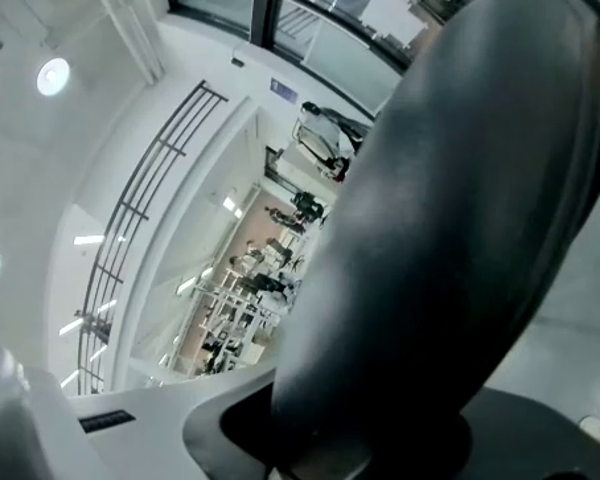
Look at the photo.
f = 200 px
Which one is more distant from the lens: the point at column 286, row 122 or the point at column 345, row 74? Reply in plain English. -> When the point at column 286, row 122 and the point at column 345, row 74 are compared by camera distance, the farther is the point at column 286, row 122.
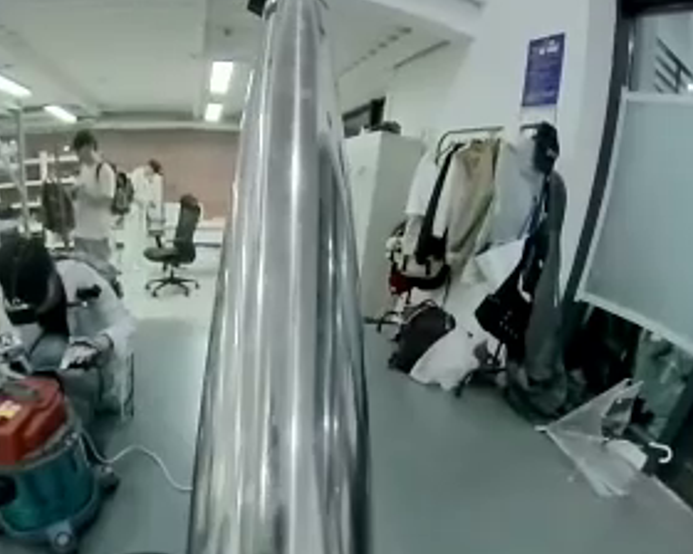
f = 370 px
Which one is more distant from the lens: the vacuum cleaner at column 45, row 448 or the point at column 550, row 312? Reply in plain English. -> When the vacuum cleaner at column 45, row 448 and the point at column 550, row 312 are compared by camera distance, the farther is the point at column 550, row 312.
